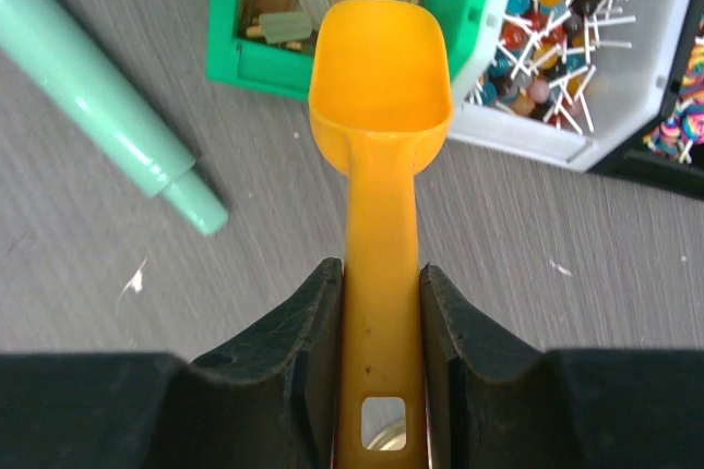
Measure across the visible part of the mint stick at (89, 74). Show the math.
Actual size ≈ 3.3 cm
Edges: (58, 106), (107, 57)
Size in the image = √((107 − 58)² + (106 − 57)²) = 69 px
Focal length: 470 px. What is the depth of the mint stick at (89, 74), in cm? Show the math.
Distance from the camera = focal length × actual size / size in the image = 470 × 3.3 / 69 = 22.5 cm
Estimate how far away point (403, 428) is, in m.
0.113
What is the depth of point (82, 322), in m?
0.270
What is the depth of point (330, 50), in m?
0.207
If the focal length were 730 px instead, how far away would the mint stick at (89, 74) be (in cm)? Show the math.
Distance from the camera = focal length × actual size / size in the image = 730 × 3.3 / 69 = 34.9 cm
